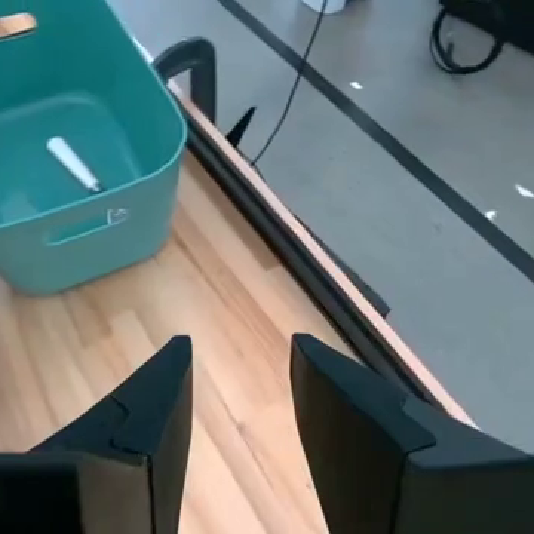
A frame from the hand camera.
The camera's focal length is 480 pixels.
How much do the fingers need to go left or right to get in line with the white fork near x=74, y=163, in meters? left 0.137 m
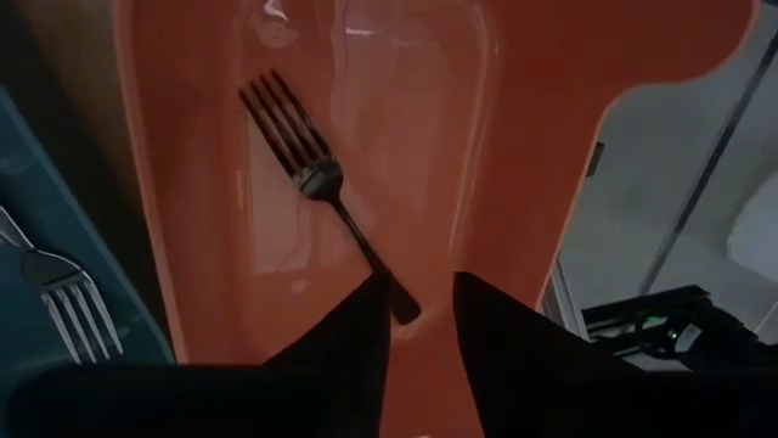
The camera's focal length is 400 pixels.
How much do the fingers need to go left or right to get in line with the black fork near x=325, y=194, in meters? left 0.050 m
